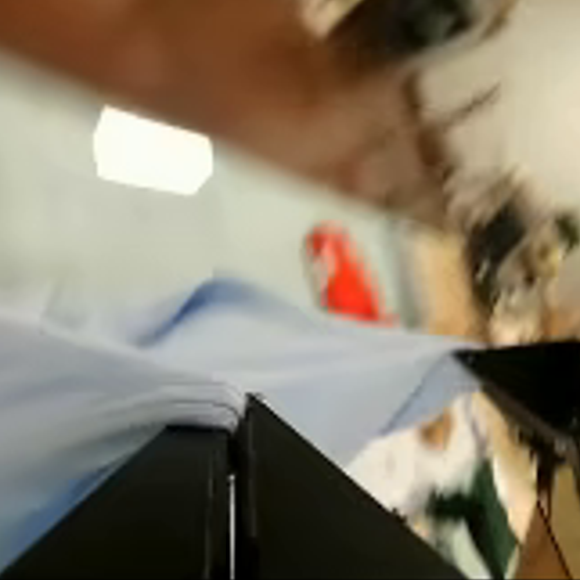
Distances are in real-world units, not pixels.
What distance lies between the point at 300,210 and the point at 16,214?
0.72 m

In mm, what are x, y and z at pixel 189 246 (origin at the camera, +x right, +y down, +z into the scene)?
(-112, -48, 960)

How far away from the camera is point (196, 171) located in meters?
1.04

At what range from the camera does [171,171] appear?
0.98 metres

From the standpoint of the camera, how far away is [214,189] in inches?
42.44

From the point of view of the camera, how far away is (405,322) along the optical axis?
1711mm

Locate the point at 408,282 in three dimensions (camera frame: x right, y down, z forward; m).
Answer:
(0.251, -0.015, 1.853)

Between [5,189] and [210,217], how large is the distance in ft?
1.26

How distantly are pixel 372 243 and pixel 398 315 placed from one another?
0.15m

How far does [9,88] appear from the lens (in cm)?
72.6

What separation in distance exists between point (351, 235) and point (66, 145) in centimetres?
85.0

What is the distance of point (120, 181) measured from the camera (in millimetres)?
860

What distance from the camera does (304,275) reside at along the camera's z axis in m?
1.27

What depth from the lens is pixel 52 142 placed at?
30.02 inches

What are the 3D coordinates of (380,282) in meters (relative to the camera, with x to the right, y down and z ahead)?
(0.169, -0.014, 1.642)

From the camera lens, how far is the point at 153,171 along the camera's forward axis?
36.82 inches
